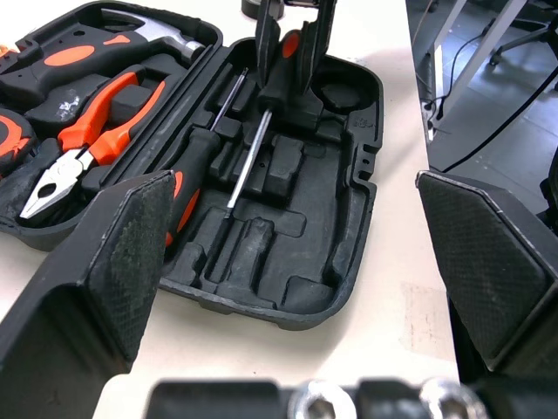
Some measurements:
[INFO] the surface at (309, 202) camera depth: 8.9 inches
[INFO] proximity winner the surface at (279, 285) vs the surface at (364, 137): The surface at (279, 285)
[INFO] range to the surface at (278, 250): 7.9 inches
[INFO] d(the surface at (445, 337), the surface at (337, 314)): 2.3 inches
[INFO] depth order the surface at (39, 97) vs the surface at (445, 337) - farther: The surface at (39, 97)
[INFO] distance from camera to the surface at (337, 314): 7.3 inches
